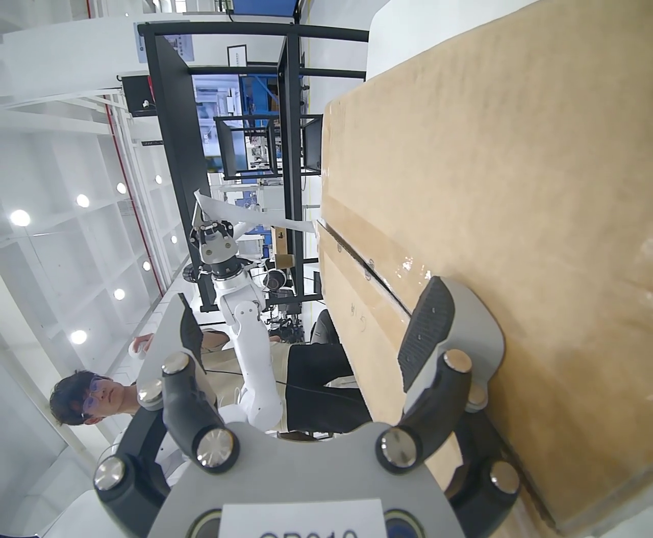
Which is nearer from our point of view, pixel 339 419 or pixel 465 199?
pixel 465 199

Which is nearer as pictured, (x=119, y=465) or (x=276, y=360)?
(x=119, y=465)

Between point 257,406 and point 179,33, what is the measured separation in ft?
2.976

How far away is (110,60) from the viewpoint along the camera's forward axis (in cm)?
274.2

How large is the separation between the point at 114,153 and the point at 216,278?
5824mm

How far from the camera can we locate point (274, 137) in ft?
5.624

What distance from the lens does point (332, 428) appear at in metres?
0.836

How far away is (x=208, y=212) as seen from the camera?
1.517ft

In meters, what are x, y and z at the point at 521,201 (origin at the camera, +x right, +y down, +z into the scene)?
(0.056, -0.019, 0.065)

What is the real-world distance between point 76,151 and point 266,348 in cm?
530.1

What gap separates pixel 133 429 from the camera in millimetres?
69

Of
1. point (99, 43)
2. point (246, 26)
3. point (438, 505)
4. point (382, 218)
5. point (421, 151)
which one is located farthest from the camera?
point (99, 43)

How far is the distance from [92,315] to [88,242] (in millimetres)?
1168

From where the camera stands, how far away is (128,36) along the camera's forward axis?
268.1 cm

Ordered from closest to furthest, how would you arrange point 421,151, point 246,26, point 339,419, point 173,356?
point 173,356
point 421,151
point 246,26
point 339,419

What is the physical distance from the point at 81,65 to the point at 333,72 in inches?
148.55

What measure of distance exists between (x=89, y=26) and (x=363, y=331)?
15.408ft

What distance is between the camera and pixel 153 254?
5021mm

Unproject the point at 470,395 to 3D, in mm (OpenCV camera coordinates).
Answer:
(46, 38, 73)

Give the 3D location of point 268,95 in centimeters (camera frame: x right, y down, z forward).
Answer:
(-57.0, -198.2, 268.7)

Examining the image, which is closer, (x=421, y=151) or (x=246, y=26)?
(x=421, y=151)

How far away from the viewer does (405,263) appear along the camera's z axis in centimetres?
12.9

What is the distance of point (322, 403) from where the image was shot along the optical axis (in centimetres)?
83.7
